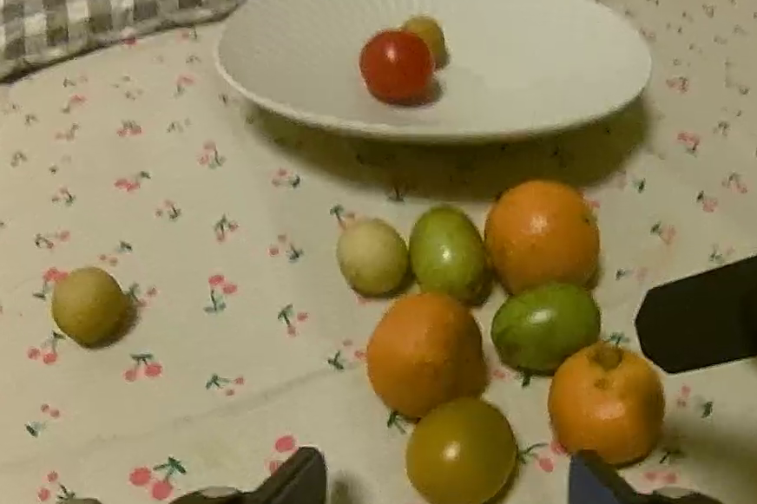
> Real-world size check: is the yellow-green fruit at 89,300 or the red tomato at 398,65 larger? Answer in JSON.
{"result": "red tomato"}
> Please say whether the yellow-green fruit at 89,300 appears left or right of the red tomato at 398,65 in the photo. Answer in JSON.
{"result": "left"}
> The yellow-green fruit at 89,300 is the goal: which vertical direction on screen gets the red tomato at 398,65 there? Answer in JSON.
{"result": "down"}
